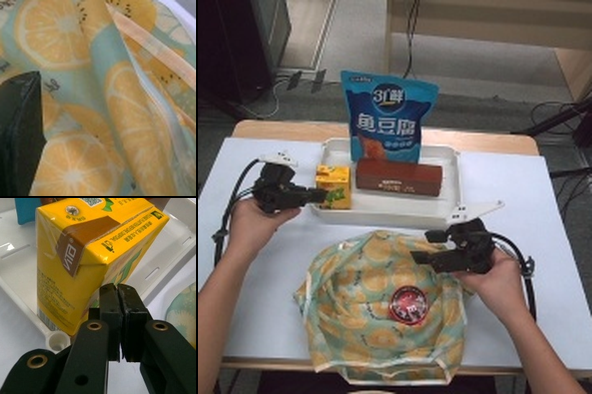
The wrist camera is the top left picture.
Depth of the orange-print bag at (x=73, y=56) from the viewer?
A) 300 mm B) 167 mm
B) 167 mm
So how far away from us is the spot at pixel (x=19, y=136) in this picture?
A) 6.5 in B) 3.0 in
B) 3.0 in
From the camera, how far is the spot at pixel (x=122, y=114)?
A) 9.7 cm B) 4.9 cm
A) 9.7 cm
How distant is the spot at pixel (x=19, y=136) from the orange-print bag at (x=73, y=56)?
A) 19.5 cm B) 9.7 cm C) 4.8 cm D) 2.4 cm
B) 9.7 cm
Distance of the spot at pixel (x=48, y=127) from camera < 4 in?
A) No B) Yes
A) No
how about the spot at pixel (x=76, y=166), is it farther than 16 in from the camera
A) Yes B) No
B) No
